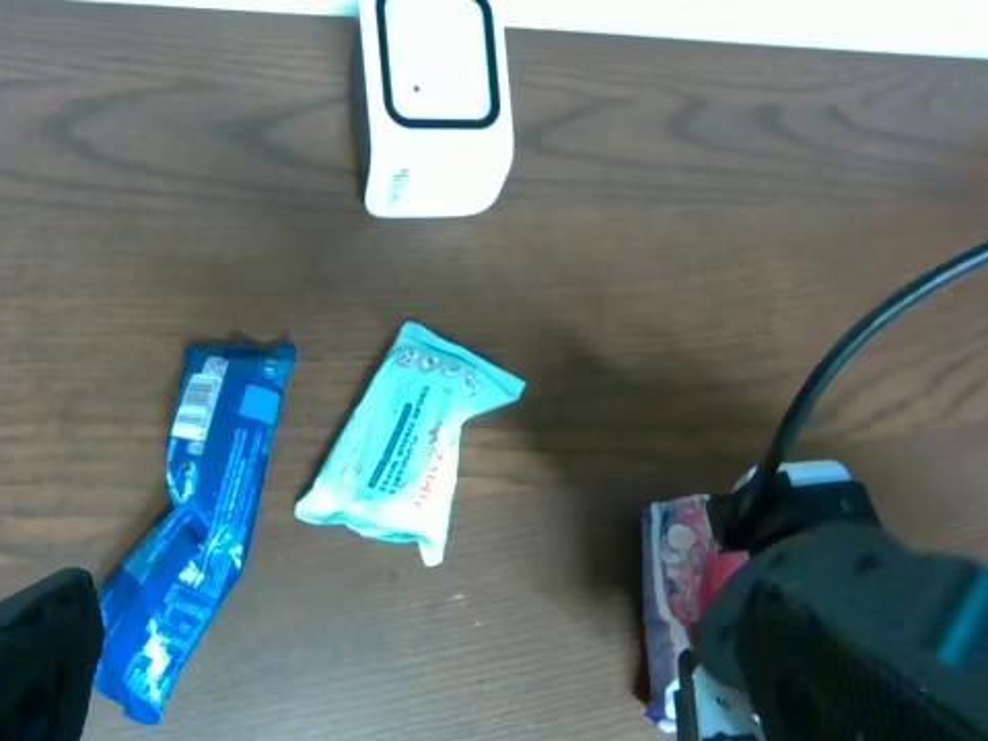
depth to the blue packet at pixel (165, 593) (inches): 12.0
the teal packet at pixel (383, 484) depth along approach from the fingertips (inches): 8.4
the teal packet at pixel (383, 484) side-to-side offset from the gripper axis (inches): left by 0.6
the blue packet at pixel (165, 593) lateral side relative to the gripper: left
